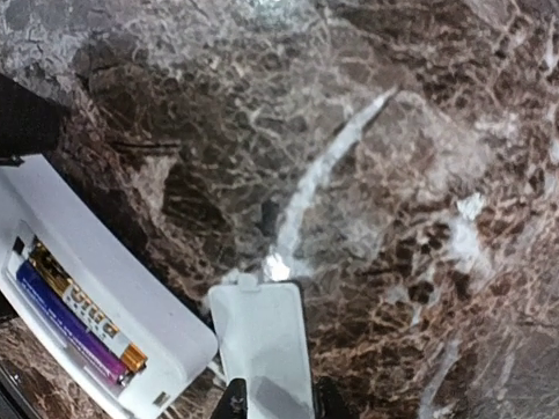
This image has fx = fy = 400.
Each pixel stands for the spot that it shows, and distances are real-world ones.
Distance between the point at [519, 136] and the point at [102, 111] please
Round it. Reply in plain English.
Around 11 centimetres, point to point.
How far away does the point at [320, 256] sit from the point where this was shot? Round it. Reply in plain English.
I'd estimate 9 centimetres.
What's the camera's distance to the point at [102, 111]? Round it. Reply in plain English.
Roughly 10 centimetres from the viewpoint.
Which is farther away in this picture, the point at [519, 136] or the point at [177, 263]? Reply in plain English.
The point at [177, 263], it's more distant.
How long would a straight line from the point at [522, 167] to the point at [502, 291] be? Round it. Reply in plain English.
It's about 3 centimetres.
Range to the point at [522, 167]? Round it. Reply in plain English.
It's 8 centimetres away.
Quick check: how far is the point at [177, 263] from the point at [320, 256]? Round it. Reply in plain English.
Somewhere around 4 centimetres.
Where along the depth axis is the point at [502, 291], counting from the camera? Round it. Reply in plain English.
About 8 centimetres from the camera.
